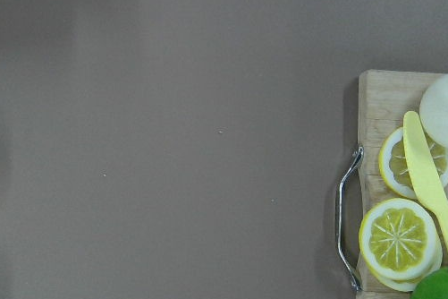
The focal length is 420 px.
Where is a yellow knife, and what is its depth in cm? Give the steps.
Location: (429, 177)
Endpoints: (416, 198), (443, 188)
Apparent size = sqrt((443 - 416)^2 + (198 - 188)^2) = 29 px
Actual size: about 2.2 cm
Distance = focal length * actual size / apparent size = 420 * 2.2 / 29 = 31.9 cm
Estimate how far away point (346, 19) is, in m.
0.350
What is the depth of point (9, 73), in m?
0.341
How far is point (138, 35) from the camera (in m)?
0.346
